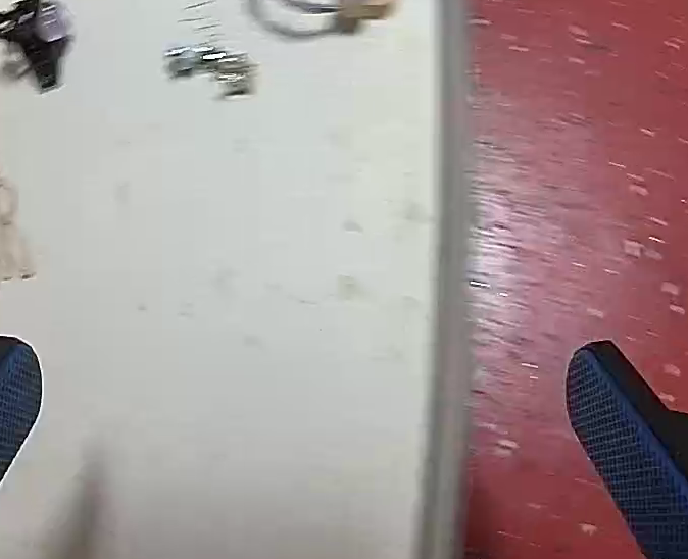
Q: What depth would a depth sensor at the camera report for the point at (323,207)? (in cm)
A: 20.8cm
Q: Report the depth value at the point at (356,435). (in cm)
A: 19.1cm
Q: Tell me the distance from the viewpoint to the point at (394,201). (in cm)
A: 20.8cm
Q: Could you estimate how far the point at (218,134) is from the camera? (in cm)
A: 21.5cm
